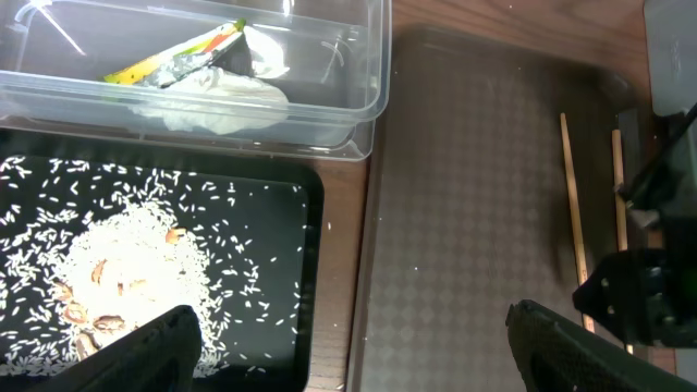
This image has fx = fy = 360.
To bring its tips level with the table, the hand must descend 8.7 inches.
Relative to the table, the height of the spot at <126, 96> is 3.9 inches.
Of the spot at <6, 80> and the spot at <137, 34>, the spot at <6, 80> is higher.
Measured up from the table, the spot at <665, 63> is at 0.7 inches.
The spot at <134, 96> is 3.9 inches above the table.
